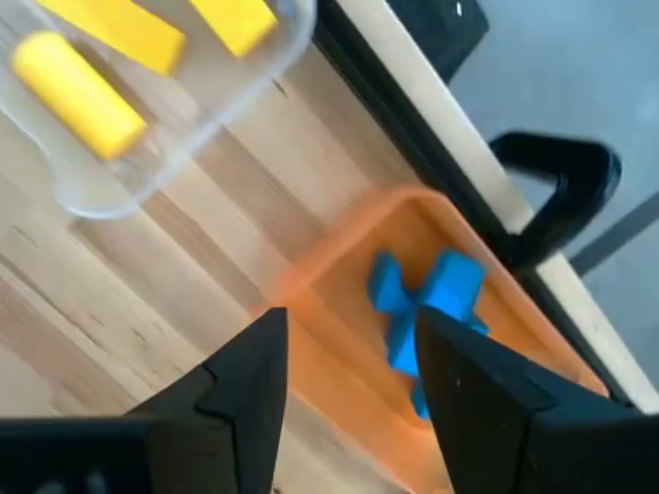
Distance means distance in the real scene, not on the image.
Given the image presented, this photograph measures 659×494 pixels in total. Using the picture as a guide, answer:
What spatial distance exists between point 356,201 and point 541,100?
1.029 m

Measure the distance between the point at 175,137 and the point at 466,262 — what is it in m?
0.184

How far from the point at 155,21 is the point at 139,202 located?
10.3cm

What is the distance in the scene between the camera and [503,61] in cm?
107.3

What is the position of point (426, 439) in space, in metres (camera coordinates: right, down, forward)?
(0.074, 0.149, 0.344)

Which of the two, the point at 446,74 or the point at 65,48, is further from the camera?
the point at 446,74

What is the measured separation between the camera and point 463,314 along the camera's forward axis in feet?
0.872

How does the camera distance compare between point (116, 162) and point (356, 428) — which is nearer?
point (116, 162)

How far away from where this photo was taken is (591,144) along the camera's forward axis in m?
0.269

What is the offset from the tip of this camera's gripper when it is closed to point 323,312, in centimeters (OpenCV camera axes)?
(-1.1, 2.6, 19.3)

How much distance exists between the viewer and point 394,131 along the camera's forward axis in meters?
0.259

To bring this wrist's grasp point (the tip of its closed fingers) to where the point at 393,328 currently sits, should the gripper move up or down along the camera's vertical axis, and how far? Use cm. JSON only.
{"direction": "down", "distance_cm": 3.6}

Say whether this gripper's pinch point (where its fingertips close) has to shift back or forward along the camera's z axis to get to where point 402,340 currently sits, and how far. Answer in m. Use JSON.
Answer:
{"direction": "forward", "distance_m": 0.162}

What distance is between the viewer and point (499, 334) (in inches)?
12.54

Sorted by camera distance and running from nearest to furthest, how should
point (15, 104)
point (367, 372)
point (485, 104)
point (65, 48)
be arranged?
point (65, 48) → point (15, 104) → point (367, 372) → point (485, 104)

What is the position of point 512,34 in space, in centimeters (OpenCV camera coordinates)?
(43.1, -50.0, 105.9)

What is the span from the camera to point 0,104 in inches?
9.58

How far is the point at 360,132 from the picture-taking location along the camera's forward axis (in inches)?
10.66

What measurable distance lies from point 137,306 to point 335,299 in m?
0.131

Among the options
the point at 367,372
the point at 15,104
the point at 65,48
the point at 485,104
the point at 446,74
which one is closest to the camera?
the point at 65,48

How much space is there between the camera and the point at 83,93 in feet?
0.717

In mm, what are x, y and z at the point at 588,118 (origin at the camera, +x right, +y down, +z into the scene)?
(654, -325, 1143)

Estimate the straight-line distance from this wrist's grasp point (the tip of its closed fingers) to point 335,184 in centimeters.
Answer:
17.8

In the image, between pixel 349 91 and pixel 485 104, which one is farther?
pixel 485 104

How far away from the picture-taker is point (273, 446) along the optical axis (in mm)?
86

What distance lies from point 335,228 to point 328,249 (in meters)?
0.027

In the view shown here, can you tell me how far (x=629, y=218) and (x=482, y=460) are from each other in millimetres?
1409
